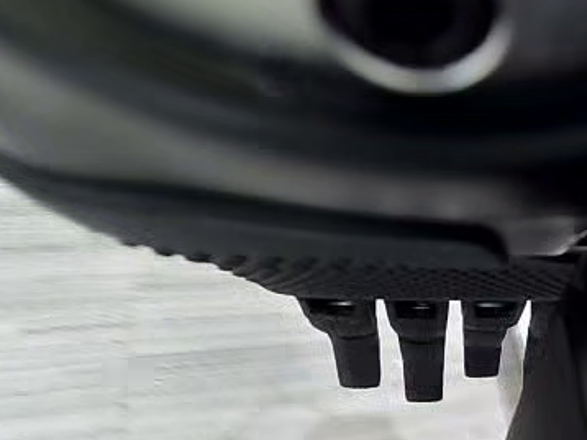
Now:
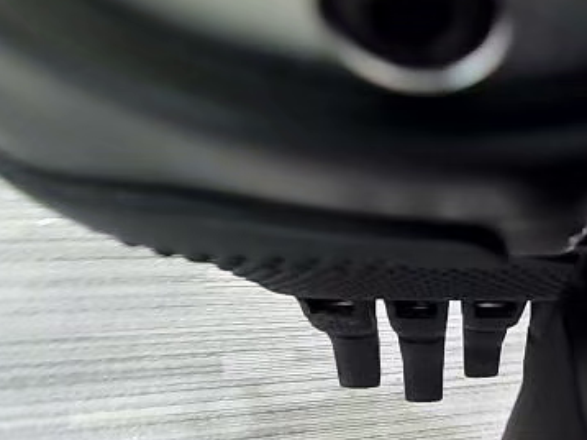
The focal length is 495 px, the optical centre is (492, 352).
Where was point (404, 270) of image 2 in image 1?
on the gripper
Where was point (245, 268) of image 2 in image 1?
on the gripper
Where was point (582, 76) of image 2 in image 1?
on the gripper
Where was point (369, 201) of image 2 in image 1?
on the gripper
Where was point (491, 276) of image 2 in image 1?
on the gripper
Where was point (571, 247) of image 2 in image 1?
on the gripper
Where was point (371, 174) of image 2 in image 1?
on the gripper
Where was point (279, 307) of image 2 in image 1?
out of view
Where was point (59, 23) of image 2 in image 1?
on the gripper
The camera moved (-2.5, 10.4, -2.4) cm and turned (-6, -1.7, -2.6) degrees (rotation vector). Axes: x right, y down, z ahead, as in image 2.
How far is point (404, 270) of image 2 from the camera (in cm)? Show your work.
Match in image 1: it moves with the camera, so can't triangulate
Estimated depth ≈ 7.3 cm
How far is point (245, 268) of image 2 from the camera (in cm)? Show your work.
Match in image 1: it moves with the camera, so can't triangulate
Estimated depth ≈ 7.1 cm
